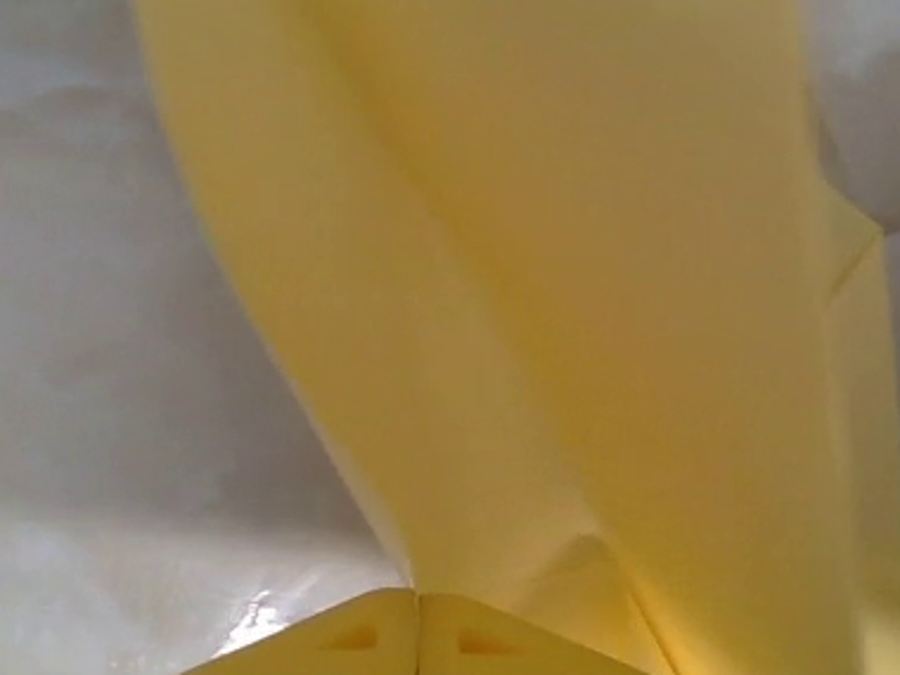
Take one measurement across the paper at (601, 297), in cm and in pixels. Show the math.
Physical size ≈ 7.8 cm
Endpoints: (284, 369), (878, 236)
Size in pixels = sqrt((878 - 284)^2 + (369 - 236)^2) = 609 px
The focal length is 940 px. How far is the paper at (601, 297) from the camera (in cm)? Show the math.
Distance from the camera = focal length * physical size / size in pixels = 940 * 7.8 / 609 = 12.0 cm
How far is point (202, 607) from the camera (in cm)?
12.8
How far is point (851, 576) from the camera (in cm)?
11.9
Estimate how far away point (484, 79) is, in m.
0.117
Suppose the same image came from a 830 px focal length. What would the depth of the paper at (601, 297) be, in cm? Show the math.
Distance from the camera = focal length * physical size / size in pixels = 830 * 7.8 / 609 = 10.6 cm
